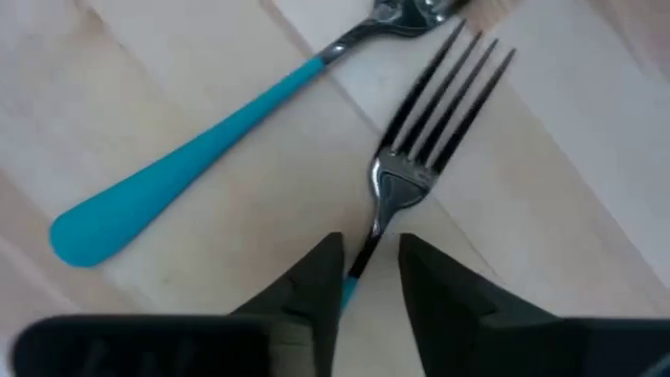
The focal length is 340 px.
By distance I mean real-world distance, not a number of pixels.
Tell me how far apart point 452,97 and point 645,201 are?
0.077 meters

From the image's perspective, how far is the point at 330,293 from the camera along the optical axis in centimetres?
7.4

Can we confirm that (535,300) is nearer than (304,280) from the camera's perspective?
No

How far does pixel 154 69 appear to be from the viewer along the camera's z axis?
0.324ft

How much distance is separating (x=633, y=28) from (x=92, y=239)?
183 millimetres

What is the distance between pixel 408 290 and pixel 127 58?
0.343 ft

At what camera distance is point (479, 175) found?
10.9cm

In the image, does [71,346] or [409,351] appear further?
[409,351]

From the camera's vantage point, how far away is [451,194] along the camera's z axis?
0.109 metres

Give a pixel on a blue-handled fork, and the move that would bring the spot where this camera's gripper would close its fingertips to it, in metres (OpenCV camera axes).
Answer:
(433,100), offset (0.018, -0.046, -0.003)

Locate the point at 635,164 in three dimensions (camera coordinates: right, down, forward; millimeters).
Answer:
(99, -8, 113)

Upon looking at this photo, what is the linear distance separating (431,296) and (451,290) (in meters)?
0.010

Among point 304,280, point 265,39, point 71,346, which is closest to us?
point 71,346

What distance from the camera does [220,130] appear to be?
101 millimetres

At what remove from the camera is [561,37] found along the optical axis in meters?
0.108

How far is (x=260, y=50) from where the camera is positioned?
0.101 metres

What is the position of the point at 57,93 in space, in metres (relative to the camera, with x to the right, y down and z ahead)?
(-0.082, -0.028, 0.097)

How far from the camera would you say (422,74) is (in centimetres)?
10.5
